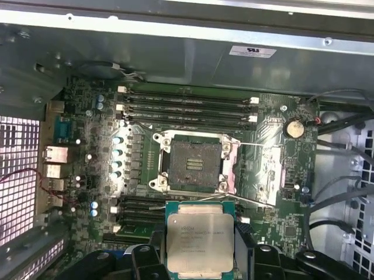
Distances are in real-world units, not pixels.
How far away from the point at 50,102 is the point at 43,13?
5.80 inches

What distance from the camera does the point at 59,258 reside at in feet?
0.828

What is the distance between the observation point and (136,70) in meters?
0.244

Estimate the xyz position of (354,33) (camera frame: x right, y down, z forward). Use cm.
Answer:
(9.0, -5.9, 12.3)

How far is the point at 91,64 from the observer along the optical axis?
0.218 meters

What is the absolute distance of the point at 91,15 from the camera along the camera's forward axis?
0.402 ft

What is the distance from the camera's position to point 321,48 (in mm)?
125

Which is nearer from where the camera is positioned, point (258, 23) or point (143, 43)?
point (258, 23)

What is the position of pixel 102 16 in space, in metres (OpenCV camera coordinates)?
(-0.044, -0.068, 0.123)

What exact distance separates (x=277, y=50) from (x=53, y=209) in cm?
28.1

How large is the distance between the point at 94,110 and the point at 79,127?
0.091 feet

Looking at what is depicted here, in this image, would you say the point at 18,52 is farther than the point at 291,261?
Yes

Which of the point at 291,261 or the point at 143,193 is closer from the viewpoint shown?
the point at 291,261

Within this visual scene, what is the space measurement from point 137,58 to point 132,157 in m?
0.116

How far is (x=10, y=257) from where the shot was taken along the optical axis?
0.201 meters

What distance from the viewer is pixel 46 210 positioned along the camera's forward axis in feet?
0.848

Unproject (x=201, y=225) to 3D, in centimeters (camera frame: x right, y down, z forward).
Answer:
(1.0, 5.3, 14.9)

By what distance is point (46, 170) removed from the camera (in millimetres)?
247

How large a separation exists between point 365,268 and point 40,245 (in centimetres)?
35.9

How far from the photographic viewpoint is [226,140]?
0.894ft

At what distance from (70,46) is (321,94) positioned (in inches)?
9.53

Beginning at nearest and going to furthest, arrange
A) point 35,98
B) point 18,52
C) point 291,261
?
point 291,261 < point 18,52 < point 35,98

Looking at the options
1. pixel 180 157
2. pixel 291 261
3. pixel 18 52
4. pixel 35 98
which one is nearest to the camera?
pixel 291 261
